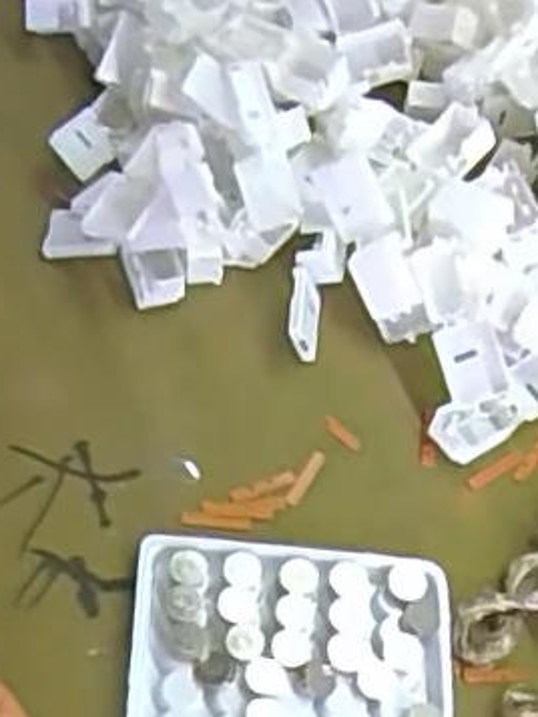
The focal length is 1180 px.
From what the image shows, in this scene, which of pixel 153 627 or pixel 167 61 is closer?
pixel 153 627

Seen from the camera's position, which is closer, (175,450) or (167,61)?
(175,450)

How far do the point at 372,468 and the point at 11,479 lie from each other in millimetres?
116

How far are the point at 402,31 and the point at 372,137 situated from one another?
0.150 ft

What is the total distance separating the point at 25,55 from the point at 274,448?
192 mm

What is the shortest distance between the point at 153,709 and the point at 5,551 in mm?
67

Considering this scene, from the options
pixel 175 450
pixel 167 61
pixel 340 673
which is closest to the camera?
pixel 340 673

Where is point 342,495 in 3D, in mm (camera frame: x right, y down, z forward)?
(23, 44, 374)

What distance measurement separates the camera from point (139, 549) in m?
0.35

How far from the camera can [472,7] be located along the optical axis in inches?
17.46

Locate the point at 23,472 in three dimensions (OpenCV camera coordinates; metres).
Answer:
(-0.077, 0.036, 0.364)

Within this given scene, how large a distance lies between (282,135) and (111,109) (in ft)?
0.24

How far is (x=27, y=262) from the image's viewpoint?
40.8 cm

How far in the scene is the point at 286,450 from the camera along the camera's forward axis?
0.38 m

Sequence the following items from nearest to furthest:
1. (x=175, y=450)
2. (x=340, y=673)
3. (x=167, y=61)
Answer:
(x=340, y=673), (x=175, y=450), (x=167, y=61)

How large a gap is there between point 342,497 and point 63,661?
10.3cm

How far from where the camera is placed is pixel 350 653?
13.35 inches

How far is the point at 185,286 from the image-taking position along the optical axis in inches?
15.85

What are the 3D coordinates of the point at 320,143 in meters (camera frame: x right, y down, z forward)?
(0.017, -0.074, 0.424)

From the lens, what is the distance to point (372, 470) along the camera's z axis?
0.38 metres

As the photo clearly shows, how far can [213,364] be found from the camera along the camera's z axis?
0.40 meters

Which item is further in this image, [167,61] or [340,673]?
[167,61]

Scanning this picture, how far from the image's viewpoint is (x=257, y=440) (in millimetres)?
381
